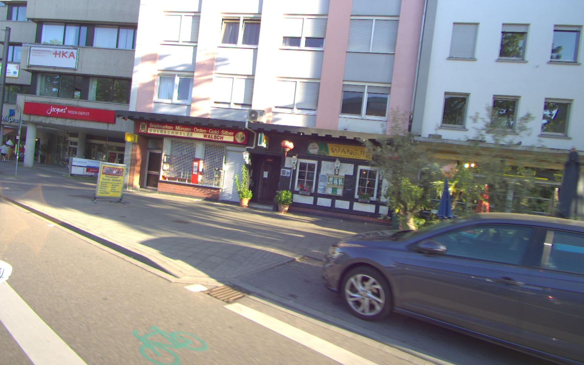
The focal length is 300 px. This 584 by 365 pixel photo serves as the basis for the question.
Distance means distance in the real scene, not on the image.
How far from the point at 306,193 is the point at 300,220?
1.98 meters

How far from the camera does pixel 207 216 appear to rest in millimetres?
10954

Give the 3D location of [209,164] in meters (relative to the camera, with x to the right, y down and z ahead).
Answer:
(-4.42, -1.34, 15.74)

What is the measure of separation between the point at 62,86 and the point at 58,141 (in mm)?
11970

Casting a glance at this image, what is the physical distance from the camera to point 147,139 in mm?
16596

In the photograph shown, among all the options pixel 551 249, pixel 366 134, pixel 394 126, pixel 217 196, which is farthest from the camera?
pixel 217 196

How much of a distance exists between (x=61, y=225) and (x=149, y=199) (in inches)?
266

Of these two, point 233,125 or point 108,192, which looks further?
point 233,125

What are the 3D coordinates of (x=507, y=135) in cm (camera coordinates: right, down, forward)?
(345, -86, 485)

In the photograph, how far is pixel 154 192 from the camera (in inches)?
623

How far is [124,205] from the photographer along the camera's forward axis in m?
11.1

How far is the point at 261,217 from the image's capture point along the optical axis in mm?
11859

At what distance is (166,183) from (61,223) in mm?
8994

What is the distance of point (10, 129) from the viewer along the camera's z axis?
115 ft

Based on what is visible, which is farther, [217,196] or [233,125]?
[217,196]

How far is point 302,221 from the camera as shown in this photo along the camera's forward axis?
11.9 meters

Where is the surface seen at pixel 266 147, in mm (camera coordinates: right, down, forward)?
(-1258, -1981, 14265)

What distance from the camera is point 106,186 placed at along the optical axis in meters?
10.9

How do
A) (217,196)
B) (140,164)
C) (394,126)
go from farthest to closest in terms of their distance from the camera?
(140,164) → (217,196) → (394,126)

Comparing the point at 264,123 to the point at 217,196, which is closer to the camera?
the point at 264,123

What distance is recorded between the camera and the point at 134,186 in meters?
16.1

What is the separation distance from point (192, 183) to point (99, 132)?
14799mm

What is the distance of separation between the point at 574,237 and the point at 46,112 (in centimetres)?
3044
